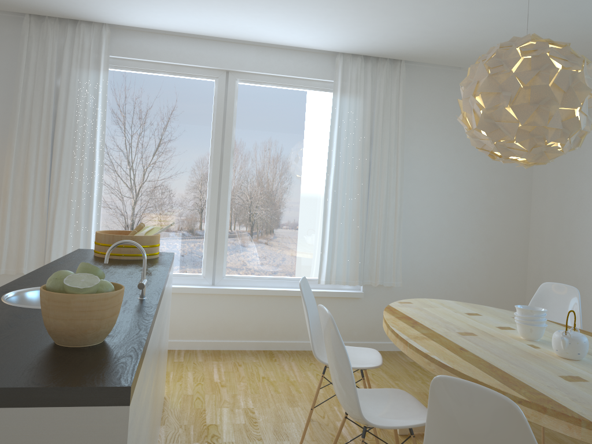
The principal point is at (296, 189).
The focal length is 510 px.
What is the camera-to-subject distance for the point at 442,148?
490 centimetres

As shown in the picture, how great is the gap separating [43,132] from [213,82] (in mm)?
1462

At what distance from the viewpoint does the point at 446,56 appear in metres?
4.52

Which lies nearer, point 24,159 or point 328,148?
point 24,159

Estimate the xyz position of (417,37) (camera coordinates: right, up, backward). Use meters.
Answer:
(0.96, 1.21, -4.06)

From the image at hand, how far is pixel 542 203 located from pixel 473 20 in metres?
2.17

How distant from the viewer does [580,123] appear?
90.0 inches

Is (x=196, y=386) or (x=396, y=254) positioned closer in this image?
(x=196, y=386)

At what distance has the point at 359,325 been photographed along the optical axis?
473 centimetres

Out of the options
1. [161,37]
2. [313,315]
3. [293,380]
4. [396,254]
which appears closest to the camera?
[313,315]

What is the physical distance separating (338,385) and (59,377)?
1.34 m

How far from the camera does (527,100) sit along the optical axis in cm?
225

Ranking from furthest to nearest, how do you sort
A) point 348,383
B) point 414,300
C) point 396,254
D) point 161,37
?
point 396,254 > point 161,37 > point 414,300 > point 348,383

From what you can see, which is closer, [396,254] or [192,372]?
[192,372]

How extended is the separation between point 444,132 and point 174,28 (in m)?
2.64

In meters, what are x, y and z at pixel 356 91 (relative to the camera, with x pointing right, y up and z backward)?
(0.55, 0.90, -4.66)

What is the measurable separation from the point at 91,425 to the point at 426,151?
14.0ft

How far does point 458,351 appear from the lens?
89.9 inches

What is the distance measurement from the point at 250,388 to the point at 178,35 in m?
2.94

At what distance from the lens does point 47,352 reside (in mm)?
1233

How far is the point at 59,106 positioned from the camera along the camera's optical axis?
4145 millimetres

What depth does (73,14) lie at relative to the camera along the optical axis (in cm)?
404

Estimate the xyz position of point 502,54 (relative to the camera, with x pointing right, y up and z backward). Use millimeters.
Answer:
(955, 627, -2364)
